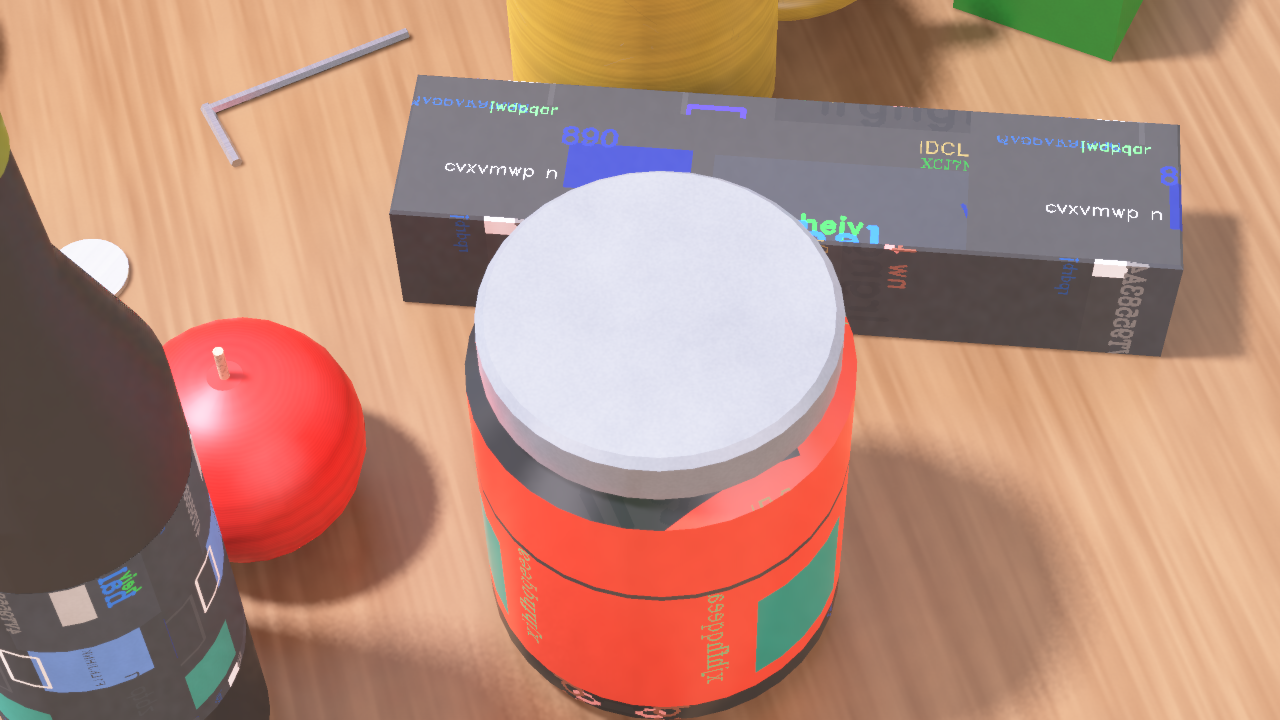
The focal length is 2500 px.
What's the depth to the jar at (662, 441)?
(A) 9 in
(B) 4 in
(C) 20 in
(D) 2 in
C
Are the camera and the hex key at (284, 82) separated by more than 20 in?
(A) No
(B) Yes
B
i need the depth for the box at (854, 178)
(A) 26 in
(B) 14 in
A
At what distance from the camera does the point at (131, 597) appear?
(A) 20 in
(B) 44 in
A
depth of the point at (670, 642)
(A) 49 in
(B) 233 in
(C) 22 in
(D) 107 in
C
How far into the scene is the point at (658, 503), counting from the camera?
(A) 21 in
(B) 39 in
A
